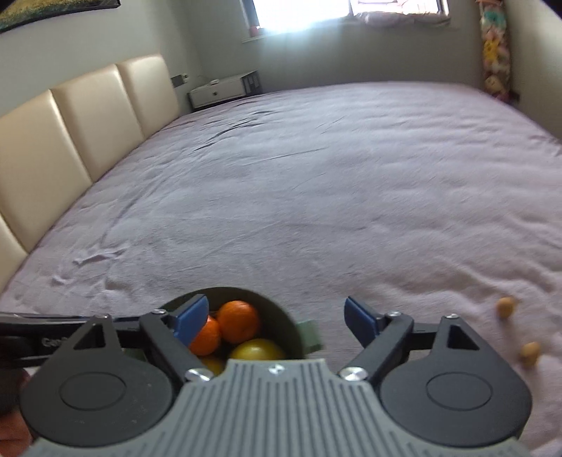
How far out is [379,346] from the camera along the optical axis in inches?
2.81

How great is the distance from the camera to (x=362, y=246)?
1.220 ft

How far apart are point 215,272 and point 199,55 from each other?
2.333 metres

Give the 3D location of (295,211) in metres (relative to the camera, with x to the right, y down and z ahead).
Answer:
(0.034, -0.047, 0.477)

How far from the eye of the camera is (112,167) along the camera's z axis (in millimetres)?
1114

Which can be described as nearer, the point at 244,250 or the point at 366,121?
the point at 244,250

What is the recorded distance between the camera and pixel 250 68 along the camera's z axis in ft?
6.354

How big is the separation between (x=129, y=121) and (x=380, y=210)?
1.370 meters

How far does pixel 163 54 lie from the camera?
1.493 metres

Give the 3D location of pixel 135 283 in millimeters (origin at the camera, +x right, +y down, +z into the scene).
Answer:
(-256, 84, 424)

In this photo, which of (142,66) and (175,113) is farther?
(175,113)

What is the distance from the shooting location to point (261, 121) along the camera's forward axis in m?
0.990

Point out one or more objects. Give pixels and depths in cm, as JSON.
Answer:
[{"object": "cream headboard", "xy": [70, 133], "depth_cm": 83.6}, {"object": "yellow fruit", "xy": [258, 349], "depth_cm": 23.8}]

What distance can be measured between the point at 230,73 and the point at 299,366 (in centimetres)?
246.0

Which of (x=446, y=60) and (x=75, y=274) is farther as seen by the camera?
(x=446, y=60)

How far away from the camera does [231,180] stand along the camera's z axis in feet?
2.083

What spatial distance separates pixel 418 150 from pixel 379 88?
2.586 feet

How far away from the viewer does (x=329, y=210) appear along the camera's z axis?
455mm
